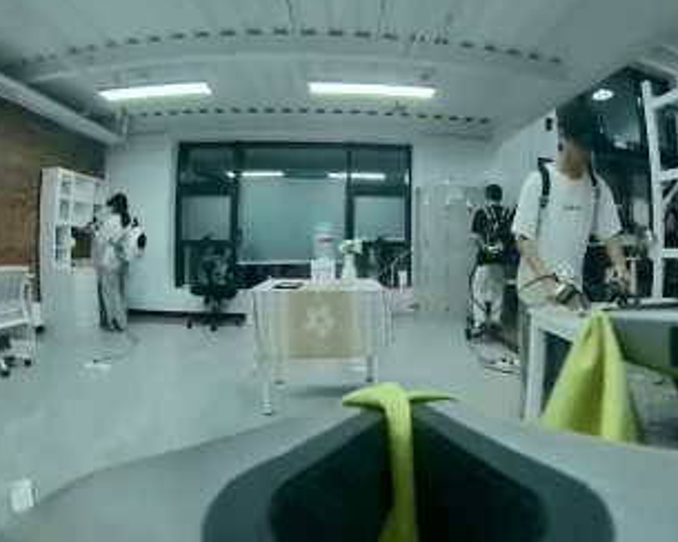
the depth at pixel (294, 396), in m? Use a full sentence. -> In camera coordinates, pixel (294, 396) has a depth of 2.31 m.
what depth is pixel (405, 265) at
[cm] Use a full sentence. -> Seen from the camera, pixel (405, 265) lies at a depth of 442 cm.
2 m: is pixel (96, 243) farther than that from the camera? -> yes
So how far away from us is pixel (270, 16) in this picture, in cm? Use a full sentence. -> Pixel (270, 16) sits 220 cm from the camera.
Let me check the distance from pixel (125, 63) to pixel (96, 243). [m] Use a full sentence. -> The straight-line distance between pixel (125, 63) and pixel (96, 243) is 2.25 m.
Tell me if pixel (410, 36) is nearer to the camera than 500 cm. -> yes
